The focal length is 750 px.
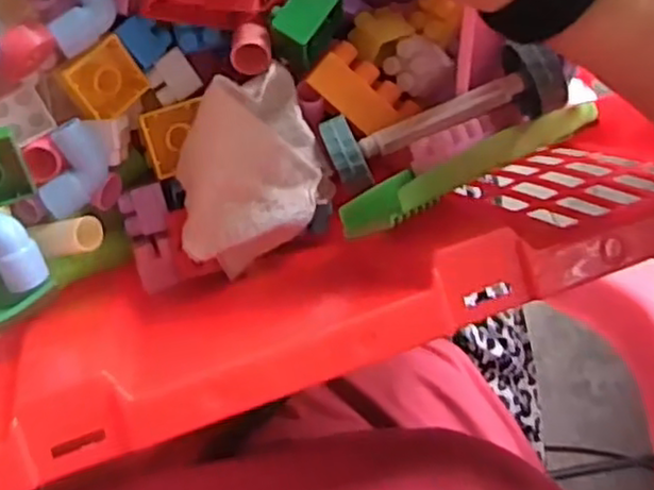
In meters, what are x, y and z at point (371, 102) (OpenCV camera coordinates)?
(0.021, -0.069, 0.359)

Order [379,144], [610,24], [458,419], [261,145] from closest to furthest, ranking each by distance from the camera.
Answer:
[610,24]
[261,145]
[379,144]
[458,419]

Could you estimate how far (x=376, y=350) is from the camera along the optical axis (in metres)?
0.274

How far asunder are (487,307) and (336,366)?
0.194 ft

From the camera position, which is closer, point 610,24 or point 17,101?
point 610,24

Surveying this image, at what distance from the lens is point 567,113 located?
15.02 inches

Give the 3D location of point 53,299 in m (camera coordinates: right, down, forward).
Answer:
(-0.129, 0.026, 0.346)

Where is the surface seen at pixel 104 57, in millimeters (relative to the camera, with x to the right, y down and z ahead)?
(-105, -88, 338)

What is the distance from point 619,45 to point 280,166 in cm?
14.3

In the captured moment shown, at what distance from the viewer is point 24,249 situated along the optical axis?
31.0cm

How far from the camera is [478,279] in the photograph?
280mm

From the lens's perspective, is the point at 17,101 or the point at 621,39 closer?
the point at 621,39

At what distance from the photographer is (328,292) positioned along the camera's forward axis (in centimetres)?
32.4

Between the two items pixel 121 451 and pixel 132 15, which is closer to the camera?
pixel 121 451

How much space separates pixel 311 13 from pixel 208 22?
48mm

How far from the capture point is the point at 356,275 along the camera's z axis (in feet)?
1.073

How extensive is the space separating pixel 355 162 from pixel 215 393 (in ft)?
0.428

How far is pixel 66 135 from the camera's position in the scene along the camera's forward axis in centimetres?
32.4

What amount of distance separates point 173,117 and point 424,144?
118mm

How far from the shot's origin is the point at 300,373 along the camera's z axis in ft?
0.882

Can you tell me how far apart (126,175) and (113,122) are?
1.61 inches

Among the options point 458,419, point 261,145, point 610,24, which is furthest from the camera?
point 458,419

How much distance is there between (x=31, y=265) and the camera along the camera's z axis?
311mm
